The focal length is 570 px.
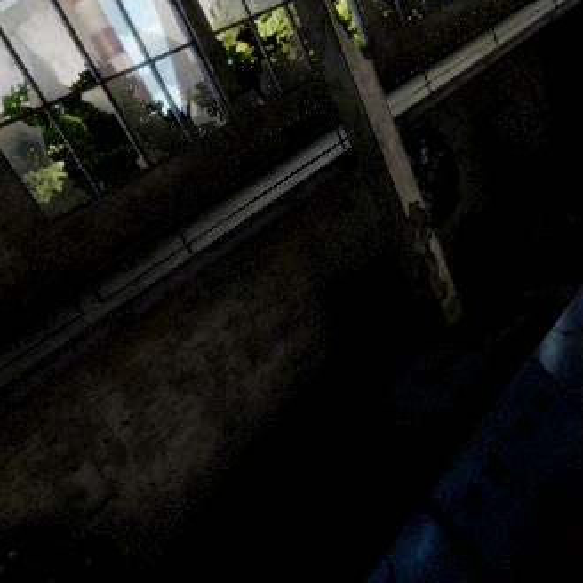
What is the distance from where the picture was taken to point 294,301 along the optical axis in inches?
423

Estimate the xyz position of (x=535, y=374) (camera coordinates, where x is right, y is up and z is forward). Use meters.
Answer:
(2.52, -0.88, 5.71)

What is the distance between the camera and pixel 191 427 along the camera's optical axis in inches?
362

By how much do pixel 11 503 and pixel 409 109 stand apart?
8092mm

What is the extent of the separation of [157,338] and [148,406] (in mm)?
1062

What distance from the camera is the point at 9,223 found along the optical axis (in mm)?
7821

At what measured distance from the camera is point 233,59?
19413mm

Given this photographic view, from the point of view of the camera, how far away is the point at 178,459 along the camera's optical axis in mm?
8988

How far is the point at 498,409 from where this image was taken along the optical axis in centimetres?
532

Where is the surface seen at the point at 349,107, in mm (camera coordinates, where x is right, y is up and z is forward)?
(782, 2332, 7997)

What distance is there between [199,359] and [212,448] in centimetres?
153

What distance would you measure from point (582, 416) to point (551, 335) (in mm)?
949

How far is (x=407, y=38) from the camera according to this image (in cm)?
1325

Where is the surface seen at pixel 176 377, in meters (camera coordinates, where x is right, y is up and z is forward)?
(-1.83, -1.45, 9.10)

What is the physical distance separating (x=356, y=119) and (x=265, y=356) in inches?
169

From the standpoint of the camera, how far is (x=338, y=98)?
8.04 meters

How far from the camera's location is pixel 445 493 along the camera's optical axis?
470 centimetres
